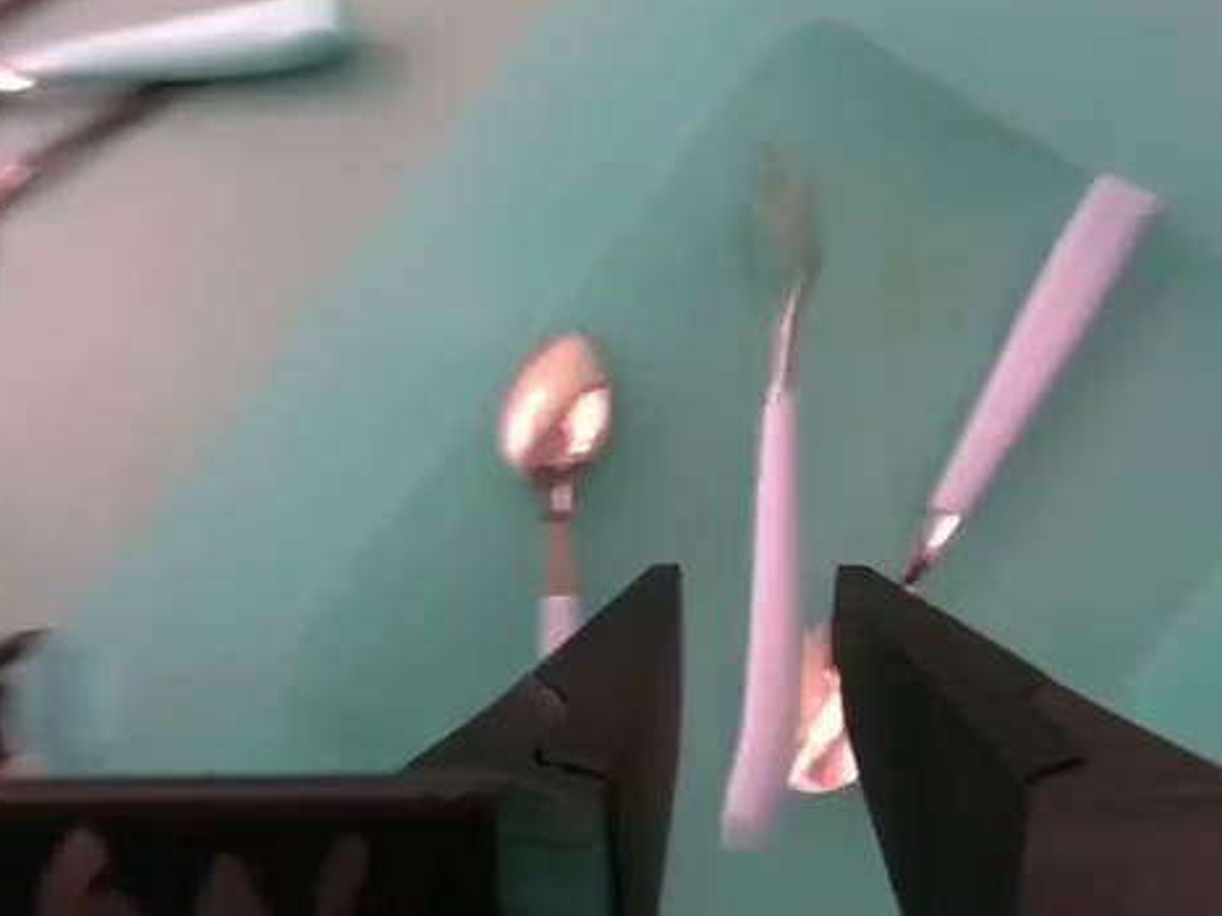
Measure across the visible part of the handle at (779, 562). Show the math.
Real size ≈ 10.6 cm
Opposite edges: (752, 842), (795, 410)
Size in the image = √((795 - 752)² + (842 - 410)²) = 434 px
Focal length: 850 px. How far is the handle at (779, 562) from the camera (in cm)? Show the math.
Depth = focal length × real size / size in the image = 850 × 10.6 / 434 = 20.8 cm
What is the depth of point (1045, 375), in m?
0.203
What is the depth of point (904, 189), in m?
0.219
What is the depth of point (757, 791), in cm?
20.4
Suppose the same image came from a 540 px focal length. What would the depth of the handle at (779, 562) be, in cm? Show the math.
Depth = focal length × real size / size in the image = 540 × 10.6 / 434 = 13.2 cm
